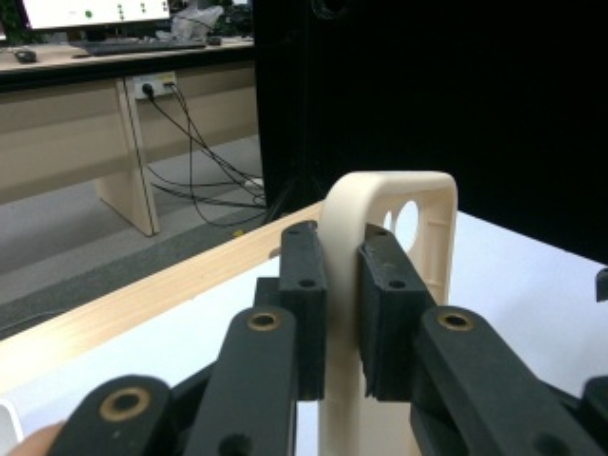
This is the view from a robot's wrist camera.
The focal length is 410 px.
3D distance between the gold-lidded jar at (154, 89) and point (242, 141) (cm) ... not found
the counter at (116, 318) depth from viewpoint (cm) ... 44.9
